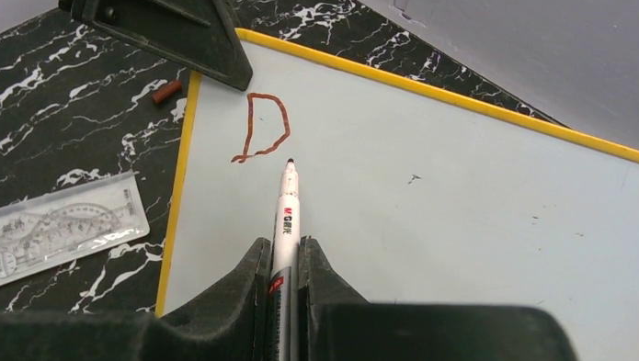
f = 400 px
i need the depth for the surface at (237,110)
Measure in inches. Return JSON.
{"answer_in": 9}

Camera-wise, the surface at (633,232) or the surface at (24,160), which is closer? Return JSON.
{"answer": "surface at (633,232)"}

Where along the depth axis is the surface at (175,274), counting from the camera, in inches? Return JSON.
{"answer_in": 11}

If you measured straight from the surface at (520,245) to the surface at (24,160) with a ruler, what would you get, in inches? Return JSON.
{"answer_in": 19}

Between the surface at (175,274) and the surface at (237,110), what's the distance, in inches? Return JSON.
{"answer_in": 5}

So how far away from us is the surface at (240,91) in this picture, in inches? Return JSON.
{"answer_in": 9}

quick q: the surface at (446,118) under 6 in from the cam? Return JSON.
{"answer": false}

